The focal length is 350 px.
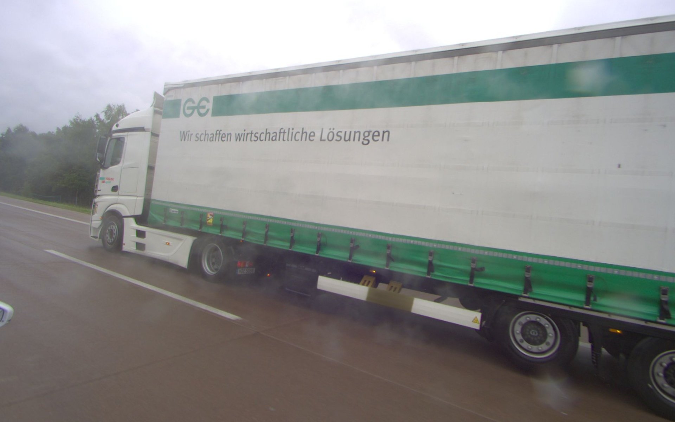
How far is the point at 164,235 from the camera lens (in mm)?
7560

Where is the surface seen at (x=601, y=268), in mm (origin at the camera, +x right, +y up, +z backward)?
(2838, -503, -3747)

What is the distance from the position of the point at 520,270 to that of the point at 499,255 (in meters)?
0.33

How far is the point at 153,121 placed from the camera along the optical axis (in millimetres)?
8103

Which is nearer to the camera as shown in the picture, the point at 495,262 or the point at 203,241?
the point at 495,262

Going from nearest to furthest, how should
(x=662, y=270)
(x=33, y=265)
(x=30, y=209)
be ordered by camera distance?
1. (x=662, y=270)
2. (x=33, y=265)
3. (x=30, y=209)

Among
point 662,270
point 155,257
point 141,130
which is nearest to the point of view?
point 662,270

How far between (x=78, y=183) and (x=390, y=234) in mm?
58243

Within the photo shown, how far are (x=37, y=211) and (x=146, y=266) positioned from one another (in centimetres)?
1495

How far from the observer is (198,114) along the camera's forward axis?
723 cm

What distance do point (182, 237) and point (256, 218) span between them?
2.06 metres

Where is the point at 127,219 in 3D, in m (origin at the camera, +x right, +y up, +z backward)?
(-5.07, 0.01, -8.32)

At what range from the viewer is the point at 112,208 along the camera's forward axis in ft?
27.1

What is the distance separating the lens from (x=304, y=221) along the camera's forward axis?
5736mm

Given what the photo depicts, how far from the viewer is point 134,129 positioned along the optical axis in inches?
333

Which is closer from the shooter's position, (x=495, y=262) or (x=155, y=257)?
(x=495, y=262)

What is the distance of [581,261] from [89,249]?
9945 mm

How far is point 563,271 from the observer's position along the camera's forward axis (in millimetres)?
3929

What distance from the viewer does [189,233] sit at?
23.5ft

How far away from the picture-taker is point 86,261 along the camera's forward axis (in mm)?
7241

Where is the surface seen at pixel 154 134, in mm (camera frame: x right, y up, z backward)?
(-4305, 1931, -8073)

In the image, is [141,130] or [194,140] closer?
[194,140]

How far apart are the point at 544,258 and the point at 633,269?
81cm
